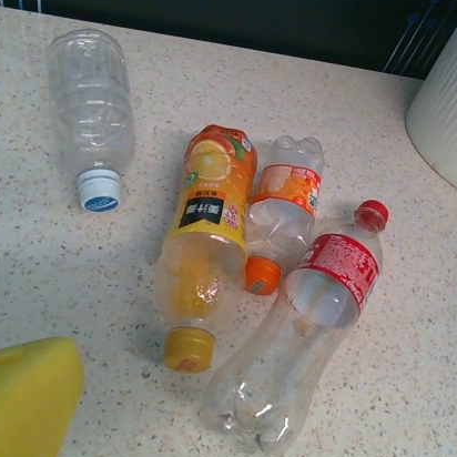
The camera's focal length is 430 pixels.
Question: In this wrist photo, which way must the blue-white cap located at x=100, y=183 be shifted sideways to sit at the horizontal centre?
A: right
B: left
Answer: A: right

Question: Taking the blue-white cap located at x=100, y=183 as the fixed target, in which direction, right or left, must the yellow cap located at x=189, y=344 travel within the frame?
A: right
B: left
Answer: B: left

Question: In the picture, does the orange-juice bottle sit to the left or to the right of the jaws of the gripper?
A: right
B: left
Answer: B: left

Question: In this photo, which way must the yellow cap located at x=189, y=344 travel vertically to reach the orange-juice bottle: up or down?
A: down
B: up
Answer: B: up

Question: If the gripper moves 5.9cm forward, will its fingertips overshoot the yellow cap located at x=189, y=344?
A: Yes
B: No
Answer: B: No

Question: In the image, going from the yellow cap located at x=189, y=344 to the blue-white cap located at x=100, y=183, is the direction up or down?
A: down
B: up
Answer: B: up

